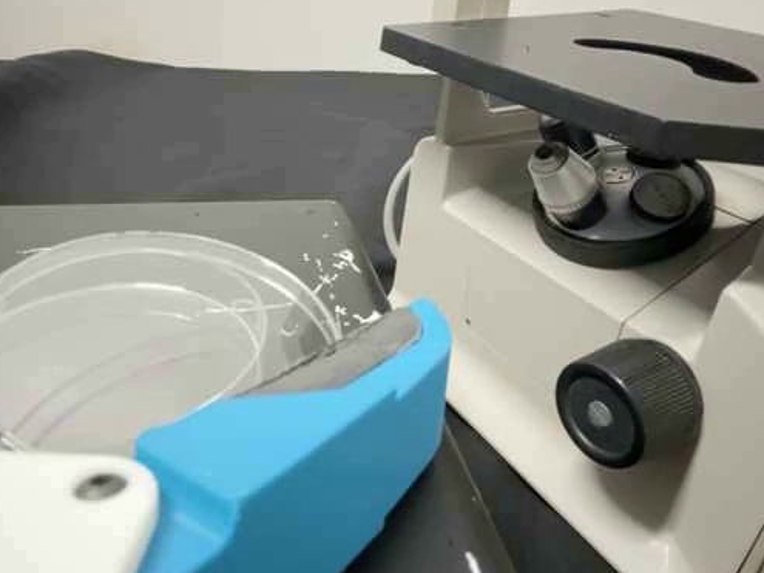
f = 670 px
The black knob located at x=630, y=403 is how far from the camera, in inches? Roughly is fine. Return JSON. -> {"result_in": 9}
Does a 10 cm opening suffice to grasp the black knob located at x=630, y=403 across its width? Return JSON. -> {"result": true}
